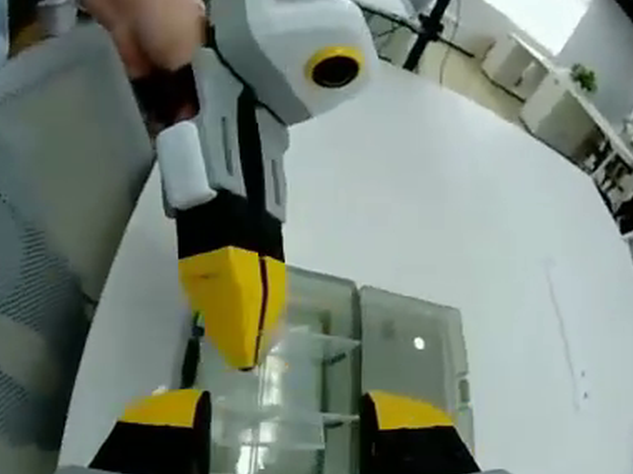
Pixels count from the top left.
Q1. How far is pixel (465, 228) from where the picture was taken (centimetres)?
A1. 45.0 centimetres

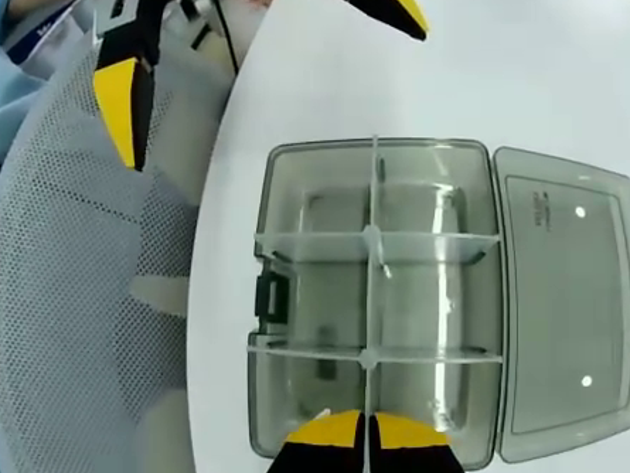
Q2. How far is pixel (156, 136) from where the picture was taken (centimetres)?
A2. 22.7 centimetres

